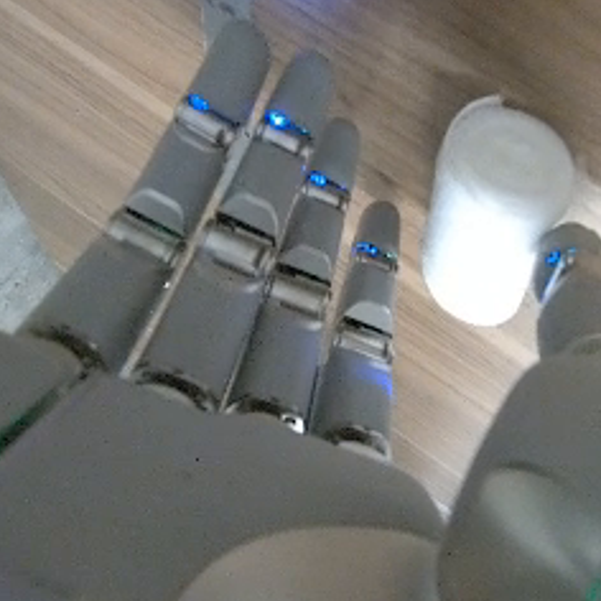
The estimate for the length of the white bandage roll at [505, 169] is 54 mm.
From the lens, the white bandage roll at [505, 169] is about 132 mm away.
The estimated width of the white bandage roll at [505, 169] is 27 mm.
